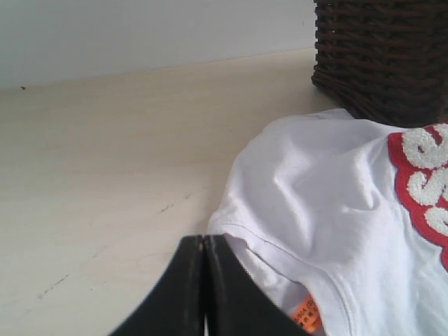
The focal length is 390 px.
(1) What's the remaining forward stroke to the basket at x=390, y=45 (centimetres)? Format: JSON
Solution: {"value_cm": 30.2}
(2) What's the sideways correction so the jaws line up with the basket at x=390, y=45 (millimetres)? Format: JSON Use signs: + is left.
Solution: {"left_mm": -188}
